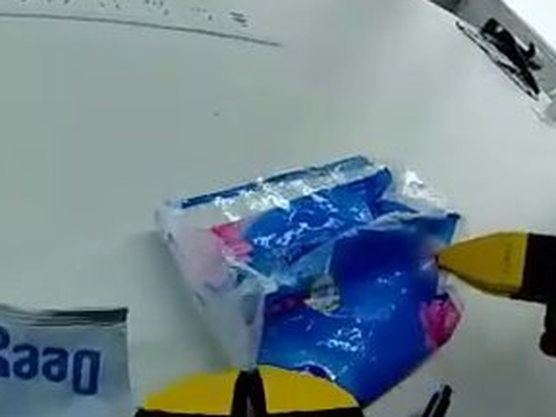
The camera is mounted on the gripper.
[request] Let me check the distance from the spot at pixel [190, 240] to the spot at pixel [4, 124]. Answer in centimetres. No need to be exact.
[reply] 12 centimetres
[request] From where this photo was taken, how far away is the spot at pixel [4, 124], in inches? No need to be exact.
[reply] 7 inches
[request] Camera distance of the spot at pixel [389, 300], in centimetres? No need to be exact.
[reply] 17 centimetres
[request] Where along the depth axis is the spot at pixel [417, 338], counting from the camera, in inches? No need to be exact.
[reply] 6 inches
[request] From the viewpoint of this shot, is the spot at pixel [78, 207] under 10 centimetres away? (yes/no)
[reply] no
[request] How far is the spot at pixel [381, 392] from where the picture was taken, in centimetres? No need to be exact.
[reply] 15 centimetres
